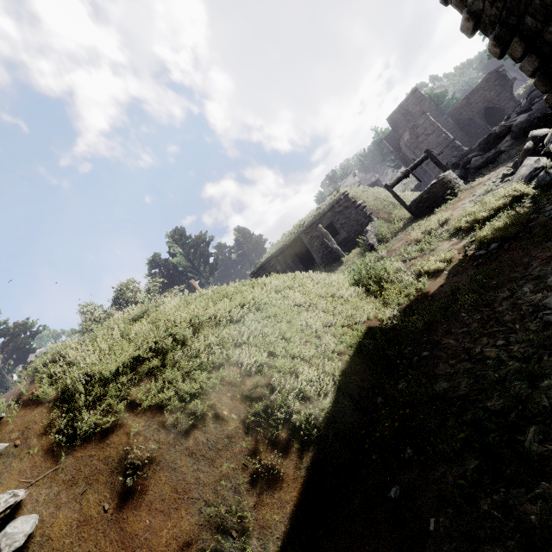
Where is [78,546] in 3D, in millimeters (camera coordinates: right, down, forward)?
(-1761, 2405, 2455)

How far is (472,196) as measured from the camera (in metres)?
8.76

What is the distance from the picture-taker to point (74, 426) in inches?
117

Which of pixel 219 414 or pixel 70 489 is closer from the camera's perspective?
pixel 70 489

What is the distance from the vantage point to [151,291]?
1809 centimetres

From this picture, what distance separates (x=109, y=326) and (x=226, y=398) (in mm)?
2258

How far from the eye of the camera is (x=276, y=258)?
17.9m

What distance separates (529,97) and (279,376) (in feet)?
55.7

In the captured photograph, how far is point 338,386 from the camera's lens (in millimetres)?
4043

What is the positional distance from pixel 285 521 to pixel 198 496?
93cm

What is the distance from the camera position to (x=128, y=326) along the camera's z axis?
444cm

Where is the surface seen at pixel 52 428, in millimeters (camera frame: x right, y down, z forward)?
(-2393, 1628, 2951)

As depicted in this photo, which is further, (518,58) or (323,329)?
(518,58)

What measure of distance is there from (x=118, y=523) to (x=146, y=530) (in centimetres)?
27

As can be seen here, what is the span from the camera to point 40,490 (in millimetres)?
2611

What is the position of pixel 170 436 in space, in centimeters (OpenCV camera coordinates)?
(-123, 187, 321)

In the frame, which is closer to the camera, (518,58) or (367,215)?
(518,58)

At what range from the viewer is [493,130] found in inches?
743

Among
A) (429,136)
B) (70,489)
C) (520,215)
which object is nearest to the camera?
(70,489)

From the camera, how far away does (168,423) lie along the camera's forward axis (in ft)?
10.8

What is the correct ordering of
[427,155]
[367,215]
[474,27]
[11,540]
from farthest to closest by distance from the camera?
[367,215] > [427,155] > [474,27] > [11,540]

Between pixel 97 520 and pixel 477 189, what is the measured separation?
11786 mm

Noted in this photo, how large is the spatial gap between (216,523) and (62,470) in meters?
1.62
